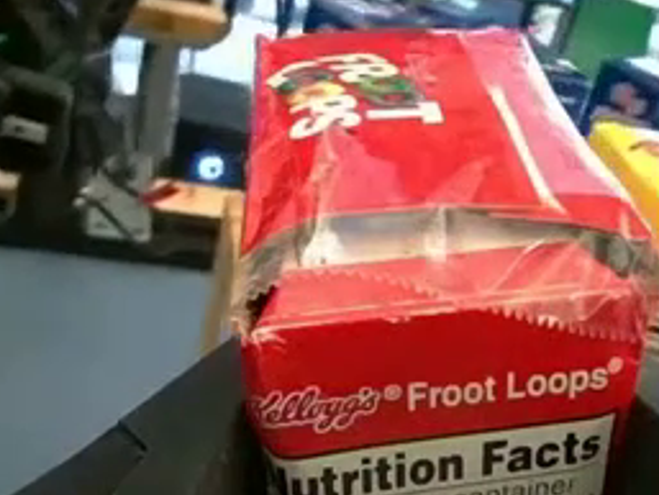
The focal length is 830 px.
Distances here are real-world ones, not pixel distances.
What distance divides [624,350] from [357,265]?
26 millimetres

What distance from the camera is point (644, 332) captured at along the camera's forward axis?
7.8 centimetres

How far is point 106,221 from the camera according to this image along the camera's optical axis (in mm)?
716

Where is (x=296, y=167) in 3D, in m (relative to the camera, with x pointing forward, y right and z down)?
(0.088, -0.003, -0.008)

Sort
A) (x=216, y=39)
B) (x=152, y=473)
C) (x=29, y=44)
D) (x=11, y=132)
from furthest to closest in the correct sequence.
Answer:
1. (x=216, y=39)
2. (x=29, y=44)
3. (x=11, y=132)
4. (x=152, y=473)

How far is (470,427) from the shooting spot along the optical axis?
0.08 m

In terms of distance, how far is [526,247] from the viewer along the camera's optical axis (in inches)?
3.04

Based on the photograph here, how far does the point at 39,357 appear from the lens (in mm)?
570

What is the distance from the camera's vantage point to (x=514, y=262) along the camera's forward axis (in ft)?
0.25

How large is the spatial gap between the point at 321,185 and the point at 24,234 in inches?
25.91

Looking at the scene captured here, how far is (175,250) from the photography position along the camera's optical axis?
722 millimetres

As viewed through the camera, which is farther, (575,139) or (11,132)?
(11,132)

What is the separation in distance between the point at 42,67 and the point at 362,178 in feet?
1.79

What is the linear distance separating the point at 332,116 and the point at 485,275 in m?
0.03

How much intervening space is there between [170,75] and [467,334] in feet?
6.12

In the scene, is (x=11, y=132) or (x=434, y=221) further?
(x=11, y=132)

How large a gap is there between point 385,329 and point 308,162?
2.3 centimetres

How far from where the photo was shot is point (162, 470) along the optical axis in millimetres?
69

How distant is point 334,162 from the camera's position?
0.09 metres

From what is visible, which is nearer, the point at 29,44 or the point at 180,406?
the point at 180,406

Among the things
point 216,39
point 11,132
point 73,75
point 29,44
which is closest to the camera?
point 11,132

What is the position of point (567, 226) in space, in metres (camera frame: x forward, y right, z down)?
(0.078, 0.023, -0.002)

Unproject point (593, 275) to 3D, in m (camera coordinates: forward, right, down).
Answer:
(0.076, 0.024, 0.003)
